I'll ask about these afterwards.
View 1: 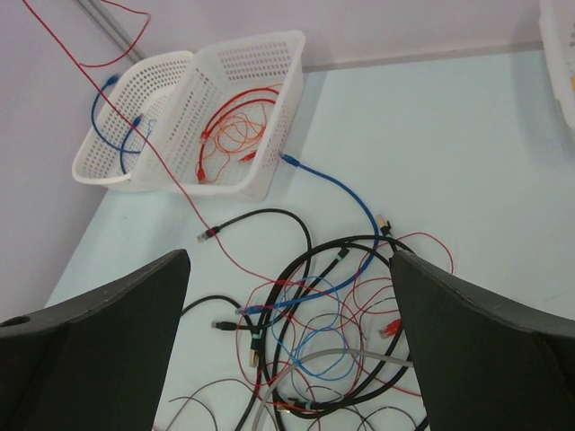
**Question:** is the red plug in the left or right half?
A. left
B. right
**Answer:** B

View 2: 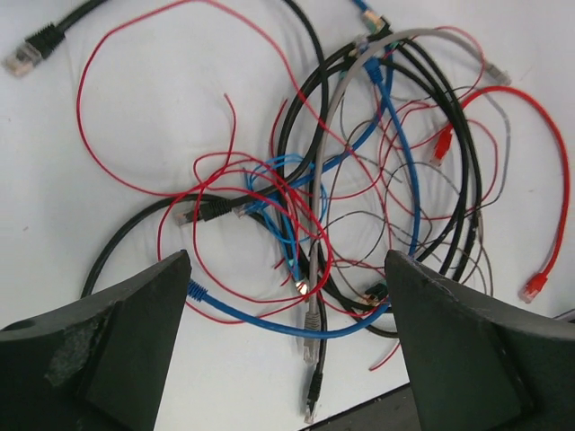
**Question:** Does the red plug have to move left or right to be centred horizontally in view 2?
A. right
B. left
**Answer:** B

